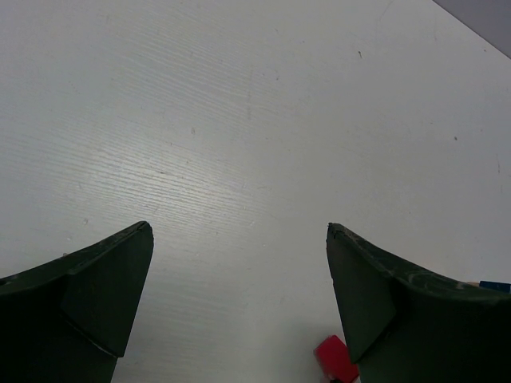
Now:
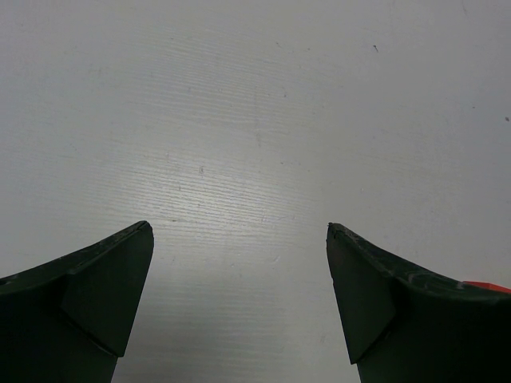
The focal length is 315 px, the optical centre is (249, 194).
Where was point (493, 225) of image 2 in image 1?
[433, 225]
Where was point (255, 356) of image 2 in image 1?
[221, 309]
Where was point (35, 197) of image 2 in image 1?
[26, 126]
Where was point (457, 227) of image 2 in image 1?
[405, 222]
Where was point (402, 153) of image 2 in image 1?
[369, 150]
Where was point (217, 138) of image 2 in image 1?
[211, 104]
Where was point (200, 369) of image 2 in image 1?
[169, 314]
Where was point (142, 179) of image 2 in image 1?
[136, 129]
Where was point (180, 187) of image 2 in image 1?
[171, 144]
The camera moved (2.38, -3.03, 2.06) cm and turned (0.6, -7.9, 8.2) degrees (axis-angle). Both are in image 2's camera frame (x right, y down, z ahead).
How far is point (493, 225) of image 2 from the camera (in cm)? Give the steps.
Match in image 1: (433, 225)
Lens distortion: small
Corrected for the turn = (433, 225) rotated by (-0.6, 7.9, -8.2) degrees = (500, 199)
Shift in y = 199 − 225 = -26 px
Pixels from centre = 199 − 194 = 5 px
Depth = (focal length × move down − pixels from centre × move ahead) ÷ shift = (315 × (-3.03) − 5 × 2.06) ÷ (-26) = (-954.45 − 10.3) ÷ (-26) = -964.75 ÷ (-26) = 37.1 cm
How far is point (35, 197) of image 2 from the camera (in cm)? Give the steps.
Match in image 1: (26, 126)
Lens distortion: small
Corrected for the turn = (26, 126) rotated by (-0.6, 7.9, -8.2) degrees = (80, 162)
Shift in x = 80 − 35 = 45 px
Pixels from centre = 80 − 249 = -169 px
Depth = (focal length × move right − pixels from centre × move ahead) ÷ shift = (315 × 2.38 − (-169) × 2.06) ÷ 45 = (749.7 − (-348.14)) ÷ 45 = 1097.84 ÷ 45 = 24.4 cm
